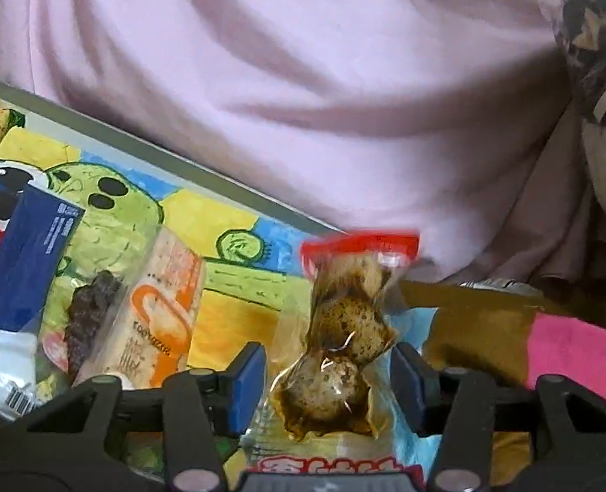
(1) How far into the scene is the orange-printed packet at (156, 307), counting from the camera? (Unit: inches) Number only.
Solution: 7.2
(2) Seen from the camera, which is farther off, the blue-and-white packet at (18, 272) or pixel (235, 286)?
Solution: pixel (235, 286)
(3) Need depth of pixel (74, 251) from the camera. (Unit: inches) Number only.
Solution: 9.2
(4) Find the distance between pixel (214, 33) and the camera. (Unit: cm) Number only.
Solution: 34.7
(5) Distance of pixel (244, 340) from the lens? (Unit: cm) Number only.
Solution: 24.8
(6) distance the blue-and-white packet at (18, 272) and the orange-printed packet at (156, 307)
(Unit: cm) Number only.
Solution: 7.7
